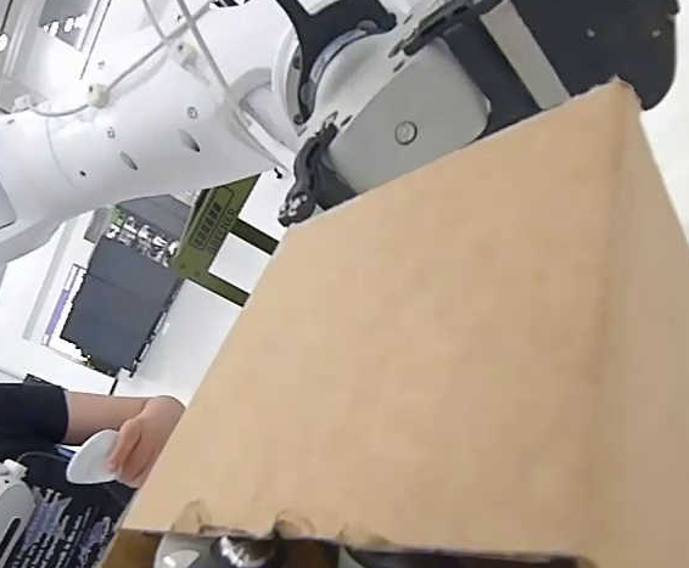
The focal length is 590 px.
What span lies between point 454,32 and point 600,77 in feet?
0.160

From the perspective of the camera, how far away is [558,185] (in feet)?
0.285

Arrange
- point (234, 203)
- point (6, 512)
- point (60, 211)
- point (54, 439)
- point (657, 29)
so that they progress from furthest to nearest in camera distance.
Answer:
point (234, 203) > point (54, 439) > point (6, 512) > point (60, 211) > point (657, 29)

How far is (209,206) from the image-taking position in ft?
2.825

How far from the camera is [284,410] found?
8.6 cm

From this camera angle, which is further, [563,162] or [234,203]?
[234,203]

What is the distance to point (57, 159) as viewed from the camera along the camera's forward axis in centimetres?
40.4

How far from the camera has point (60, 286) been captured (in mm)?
4924

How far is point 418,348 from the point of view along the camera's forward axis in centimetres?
7.9

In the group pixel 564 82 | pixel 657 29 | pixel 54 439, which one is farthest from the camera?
pixel 54 439

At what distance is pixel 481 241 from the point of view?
3.48 inches

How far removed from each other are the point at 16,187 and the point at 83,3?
635.9 centimetres

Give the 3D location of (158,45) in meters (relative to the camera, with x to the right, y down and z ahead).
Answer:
(-0.109, -0.135, 0.351)

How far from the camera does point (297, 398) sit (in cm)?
8.7

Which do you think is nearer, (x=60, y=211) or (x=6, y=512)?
(x=60, y=211)

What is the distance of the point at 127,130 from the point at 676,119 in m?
0.328

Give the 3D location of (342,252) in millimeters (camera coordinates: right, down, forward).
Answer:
(-2, -6, 111)

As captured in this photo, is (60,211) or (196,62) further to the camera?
(60,211)

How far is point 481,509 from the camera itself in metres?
0.057

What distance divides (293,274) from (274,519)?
0.055 metres

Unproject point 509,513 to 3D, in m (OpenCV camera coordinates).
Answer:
(0.016, 0.022, 0.055)

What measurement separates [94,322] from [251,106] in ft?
15.107
